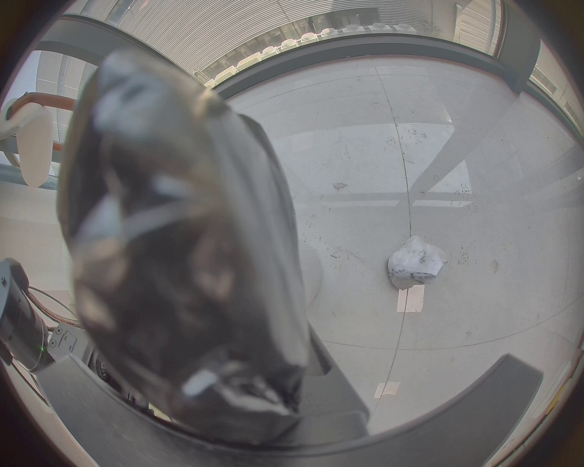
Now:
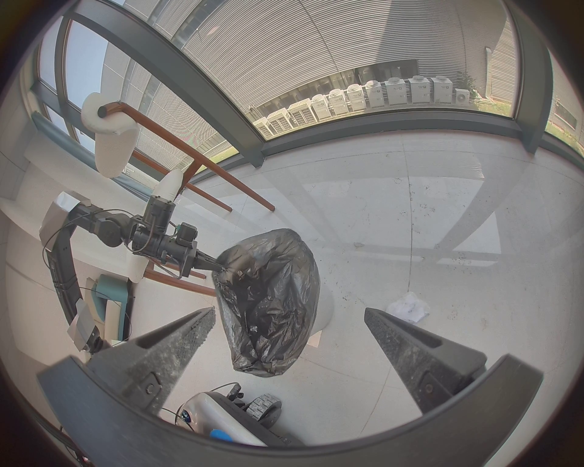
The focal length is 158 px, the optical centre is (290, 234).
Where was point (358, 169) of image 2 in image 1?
[324, 97]
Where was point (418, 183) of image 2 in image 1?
[401, 107]
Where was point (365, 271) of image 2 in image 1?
[353, 217]
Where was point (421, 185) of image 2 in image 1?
[405, 109]
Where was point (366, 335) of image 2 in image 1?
[368, 296]
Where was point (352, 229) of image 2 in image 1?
[329, 167]
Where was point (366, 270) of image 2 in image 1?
[355, 216]
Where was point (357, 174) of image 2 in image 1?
[323, 103]
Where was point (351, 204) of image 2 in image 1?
[321, 138]
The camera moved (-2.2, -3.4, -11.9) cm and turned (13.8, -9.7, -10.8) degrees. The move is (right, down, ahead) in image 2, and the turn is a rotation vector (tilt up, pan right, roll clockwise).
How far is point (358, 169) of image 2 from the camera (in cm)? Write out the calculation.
Same point in image 1: (324, 97)
Lens distortion: too large to triangulate
Estimated depth ≈ 56.3 cm
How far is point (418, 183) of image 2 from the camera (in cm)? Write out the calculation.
Same point in image 1: (401, 107)
Lens distortion: too large to triangulate
Estimated depth ≈ 42.2 cm
